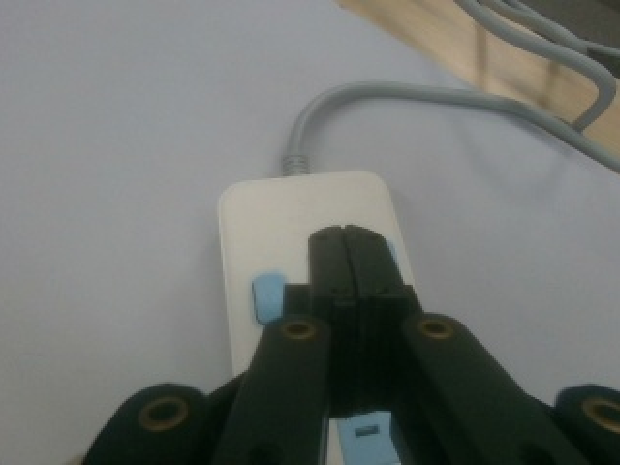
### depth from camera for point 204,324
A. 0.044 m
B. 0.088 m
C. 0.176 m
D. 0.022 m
C

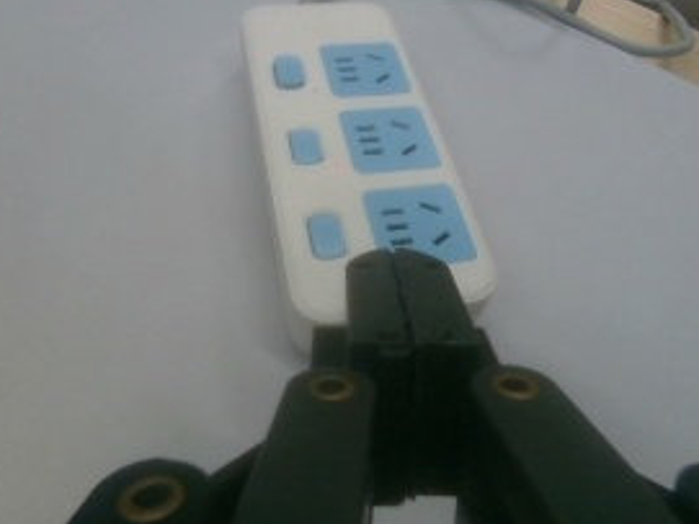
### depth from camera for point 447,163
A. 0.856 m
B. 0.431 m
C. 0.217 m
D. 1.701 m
C

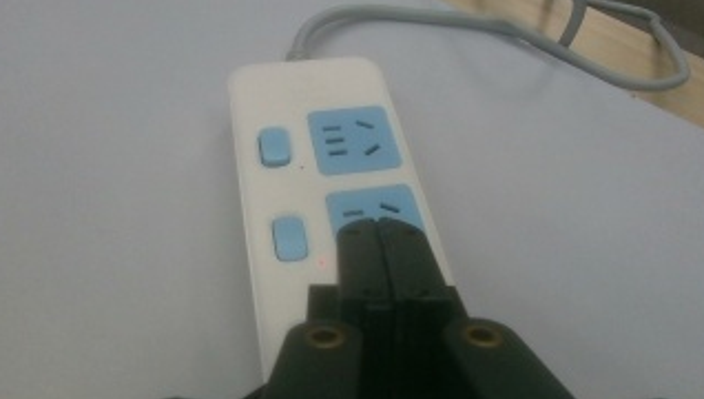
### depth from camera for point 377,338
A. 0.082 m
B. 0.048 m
A

